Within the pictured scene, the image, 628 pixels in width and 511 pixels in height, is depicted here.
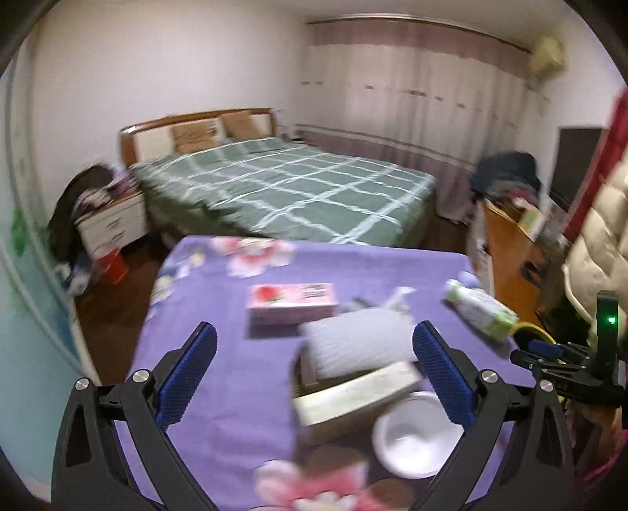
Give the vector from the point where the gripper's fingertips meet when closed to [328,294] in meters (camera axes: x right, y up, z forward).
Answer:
(0.025, -0.016, 0.216)

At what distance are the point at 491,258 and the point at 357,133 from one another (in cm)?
255.2

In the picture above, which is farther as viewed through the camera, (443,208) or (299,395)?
(443,208)

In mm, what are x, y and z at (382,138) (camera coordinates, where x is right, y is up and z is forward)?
(892, 1520, 2705)

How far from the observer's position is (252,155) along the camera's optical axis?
81.53 inches

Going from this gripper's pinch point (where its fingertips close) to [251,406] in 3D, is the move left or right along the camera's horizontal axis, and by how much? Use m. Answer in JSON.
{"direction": "left", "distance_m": 0.068}

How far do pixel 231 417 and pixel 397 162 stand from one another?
3.090 m

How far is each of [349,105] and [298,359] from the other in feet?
10.722

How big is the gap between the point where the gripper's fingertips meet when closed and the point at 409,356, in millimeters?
165

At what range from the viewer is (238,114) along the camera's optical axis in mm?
2221

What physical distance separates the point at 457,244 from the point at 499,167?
3.091 ft

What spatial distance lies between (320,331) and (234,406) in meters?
0.137

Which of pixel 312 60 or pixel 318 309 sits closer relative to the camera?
pixel 318 309

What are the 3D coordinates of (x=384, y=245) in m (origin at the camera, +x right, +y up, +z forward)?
(0.277, 0.053, 0.891)

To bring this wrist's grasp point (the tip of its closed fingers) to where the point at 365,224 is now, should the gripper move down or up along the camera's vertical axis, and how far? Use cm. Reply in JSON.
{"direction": "up", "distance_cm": 17.9}

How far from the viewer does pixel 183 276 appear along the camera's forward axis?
0.391 meters

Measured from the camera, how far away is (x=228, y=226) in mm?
1031

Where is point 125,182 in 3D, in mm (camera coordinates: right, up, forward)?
(-1502, 617, 1448)

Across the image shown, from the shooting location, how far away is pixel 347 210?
1.097 meters

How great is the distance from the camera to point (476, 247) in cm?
140.0

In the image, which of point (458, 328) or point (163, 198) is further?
point (163, 198)

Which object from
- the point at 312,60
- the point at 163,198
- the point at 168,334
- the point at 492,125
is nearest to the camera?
the point at 168,334

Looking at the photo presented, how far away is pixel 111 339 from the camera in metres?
0.981

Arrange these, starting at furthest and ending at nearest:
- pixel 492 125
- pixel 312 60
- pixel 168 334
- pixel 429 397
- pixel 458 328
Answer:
pixel 312 60 → pixel 492 125 → pixel 458 328 → pixel 168 334 → pixel 429 397

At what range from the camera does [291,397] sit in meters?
0.250

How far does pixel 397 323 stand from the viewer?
267mm

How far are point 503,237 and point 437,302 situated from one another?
1166 millimetres
